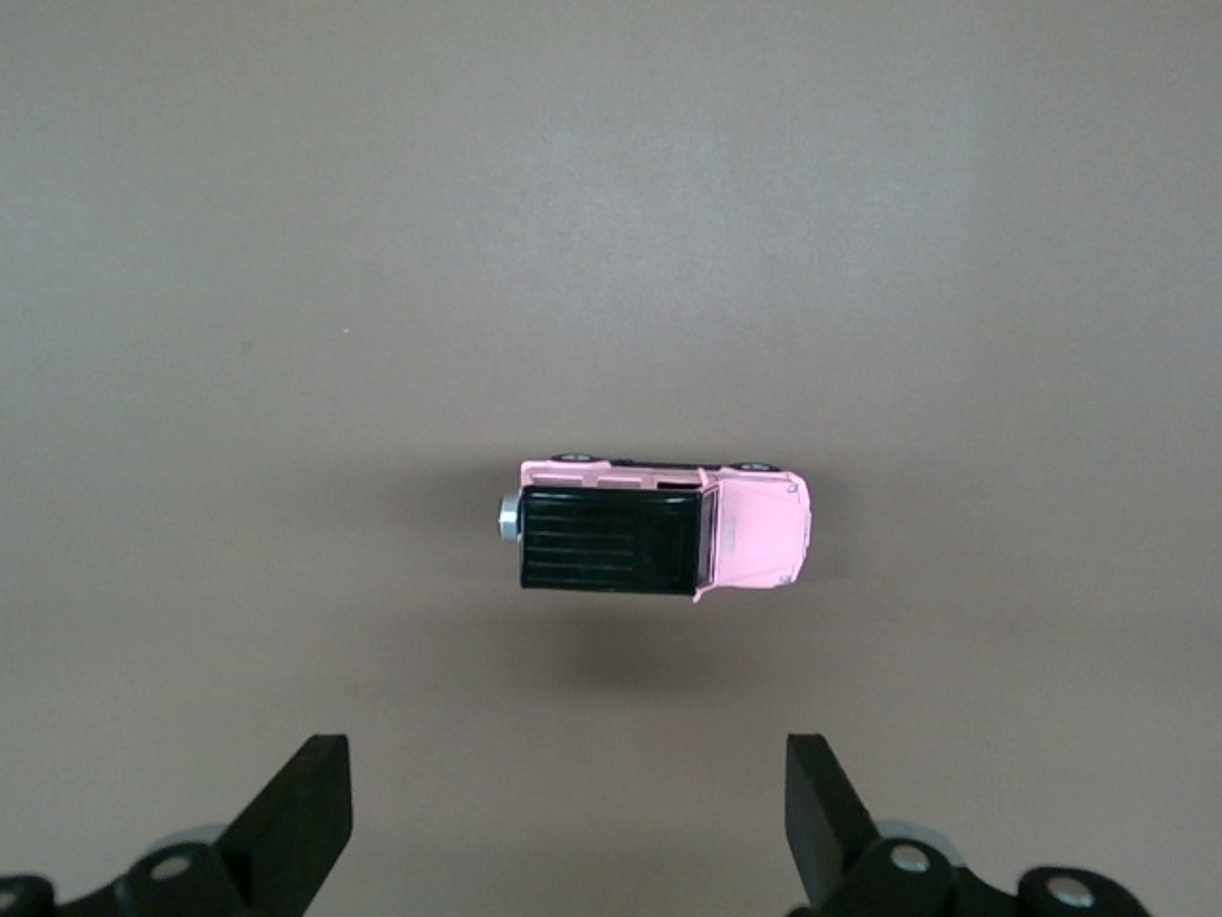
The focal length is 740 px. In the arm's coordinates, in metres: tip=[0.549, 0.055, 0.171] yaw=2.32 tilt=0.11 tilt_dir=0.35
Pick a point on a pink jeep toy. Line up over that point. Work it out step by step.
Pink jeep toy: at (596, 524)
Going straight down, the gripper lands at: (605, 558)
Gap right in the picture ≈ -0.003 m
Gap up in the picture ≈ 0.014 m
Picture right, in the arm's axes = (cos(yaw), sin(yaw)) = (cos(2.32), sin(2.32)) = (-0.681, 0.732)
Picture up, in the arm's axes = (-sin(yaw), cos(yaw)) = (-0.732, -0.681)
Move = gap right · picture right + gap up · picture up = -0.003 · (-0.681, 0.732) + 0.014 · (-0.732, -0.681) = (-0.008, -0.012) m
New position = tip + move = (0.549, 0.055) + (-0.008, -0.012) = (0.541, 0.043) m
Distance to move = √((-0.008)² + (-0.012)²) = 0.014 m
Lined up to begin with (within 0.02 m)? 0.014 < 0.02, so yes
